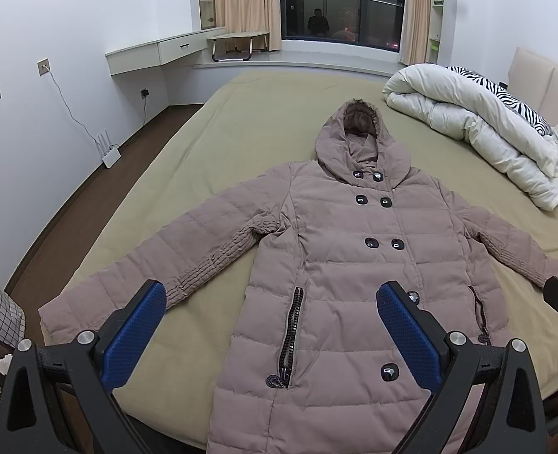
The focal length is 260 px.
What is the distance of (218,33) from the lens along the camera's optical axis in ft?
6.05

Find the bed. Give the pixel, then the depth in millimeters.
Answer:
(204, 158), 738 millimeters

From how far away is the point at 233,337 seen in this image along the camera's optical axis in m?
0.37

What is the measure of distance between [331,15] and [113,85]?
7.433 feet

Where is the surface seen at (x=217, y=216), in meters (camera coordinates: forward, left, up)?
(0.540, 0.131, 0.022)

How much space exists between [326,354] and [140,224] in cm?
49.8

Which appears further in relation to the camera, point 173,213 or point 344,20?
point 344,20

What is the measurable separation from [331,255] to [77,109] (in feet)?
5.13

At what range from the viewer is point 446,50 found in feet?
5.03

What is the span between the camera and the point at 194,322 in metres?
0.40

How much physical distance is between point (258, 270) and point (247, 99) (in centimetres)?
93.1

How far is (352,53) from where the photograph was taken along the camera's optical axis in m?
2.22

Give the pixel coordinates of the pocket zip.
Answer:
[293, 329]

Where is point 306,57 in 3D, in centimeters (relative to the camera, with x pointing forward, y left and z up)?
(204.0, -27.0, 160.6)

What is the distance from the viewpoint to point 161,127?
197.7 centimetres

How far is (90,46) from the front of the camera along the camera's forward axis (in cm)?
90.6

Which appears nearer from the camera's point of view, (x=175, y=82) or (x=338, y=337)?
(x=338, y=337)

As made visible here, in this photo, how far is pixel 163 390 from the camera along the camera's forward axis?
32.0 cm

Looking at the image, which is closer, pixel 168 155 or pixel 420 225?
pixel 420 225
